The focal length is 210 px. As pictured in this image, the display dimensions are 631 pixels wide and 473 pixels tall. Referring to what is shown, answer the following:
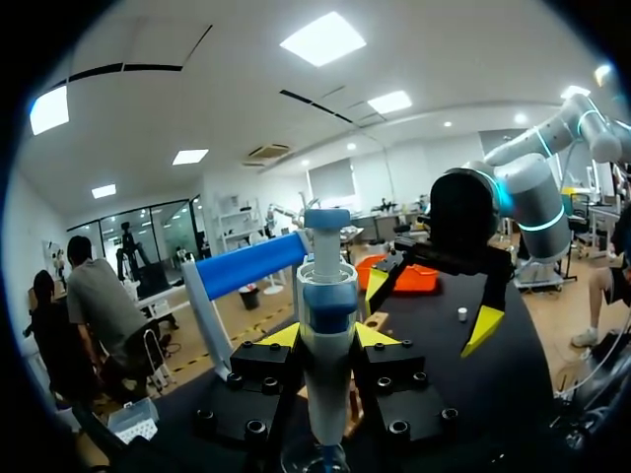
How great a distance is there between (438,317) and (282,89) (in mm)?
2632

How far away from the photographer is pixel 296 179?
629.1 cm

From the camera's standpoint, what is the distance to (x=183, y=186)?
4459mm

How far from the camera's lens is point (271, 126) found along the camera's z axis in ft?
9.469

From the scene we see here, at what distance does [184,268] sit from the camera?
281mm

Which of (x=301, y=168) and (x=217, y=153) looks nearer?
(x=217, y=153)

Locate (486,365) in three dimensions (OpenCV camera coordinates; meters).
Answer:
(0.293, 0.216, 0.251)

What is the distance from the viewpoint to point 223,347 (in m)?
0.281

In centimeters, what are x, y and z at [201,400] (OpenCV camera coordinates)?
(-25.5, 31.6, 28.4)

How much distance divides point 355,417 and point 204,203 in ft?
16.761

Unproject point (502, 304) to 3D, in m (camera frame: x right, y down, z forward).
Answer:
(0.146, 0.047, 0.123)

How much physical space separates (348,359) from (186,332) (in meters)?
2.840

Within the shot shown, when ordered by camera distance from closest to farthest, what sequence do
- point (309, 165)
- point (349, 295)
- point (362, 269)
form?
point (349, 295) < point (362, 269) < point (309, 165)

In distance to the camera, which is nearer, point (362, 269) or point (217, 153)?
point (362, 269)

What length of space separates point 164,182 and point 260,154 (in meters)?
2.432

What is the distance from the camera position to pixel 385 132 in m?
3.823

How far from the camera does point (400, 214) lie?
405.5 centimetres

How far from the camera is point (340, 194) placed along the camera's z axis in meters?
5.974

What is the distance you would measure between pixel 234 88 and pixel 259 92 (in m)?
0.338

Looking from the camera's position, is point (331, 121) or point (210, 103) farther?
point (331, 121)

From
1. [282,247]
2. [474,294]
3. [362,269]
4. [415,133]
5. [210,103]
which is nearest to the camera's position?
[282,247]

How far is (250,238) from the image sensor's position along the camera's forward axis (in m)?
3.054

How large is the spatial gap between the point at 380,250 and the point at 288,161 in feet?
9.747
